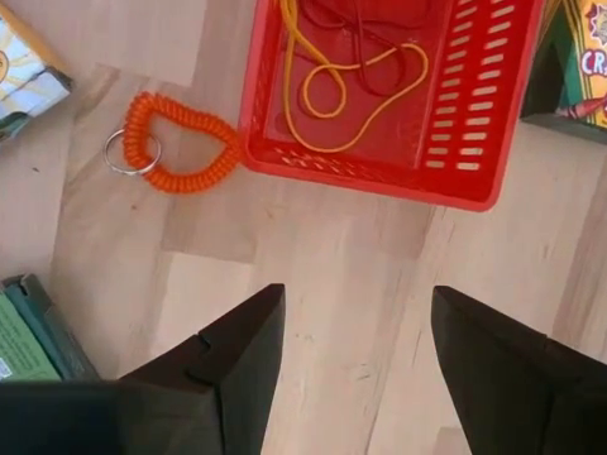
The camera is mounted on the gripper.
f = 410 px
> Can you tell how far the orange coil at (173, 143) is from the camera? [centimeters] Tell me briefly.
It's about 20.0 cm away.
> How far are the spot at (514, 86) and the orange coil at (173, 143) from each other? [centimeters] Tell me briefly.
Best guess: 15.5 cm.
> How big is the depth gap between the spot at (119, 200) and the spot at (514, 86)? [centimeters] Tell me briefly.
About 3.0 cm.
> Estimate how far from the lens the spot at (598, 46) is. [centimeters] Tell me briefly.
20.9 cm or so.
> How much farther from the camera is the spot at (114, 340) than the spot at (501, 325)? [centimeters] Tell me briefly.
Estimated 13.2 cm.
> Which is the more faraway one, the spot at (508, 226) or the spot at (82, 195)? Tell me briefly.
The spot at (508, 226).
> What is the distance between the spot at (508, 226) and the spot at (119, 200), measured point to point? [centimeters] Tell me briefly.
Around 21.9 cm, point to point.
